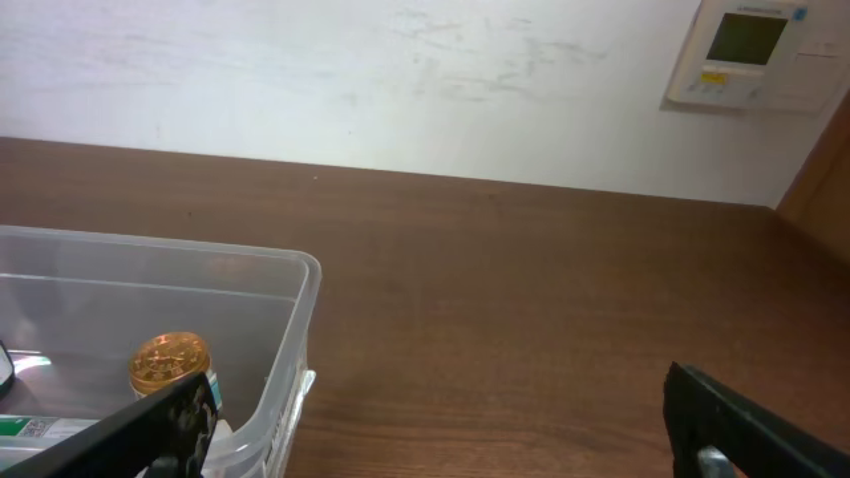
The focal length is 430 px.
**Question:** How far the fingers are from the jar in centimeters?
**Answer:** about 20.1 cm

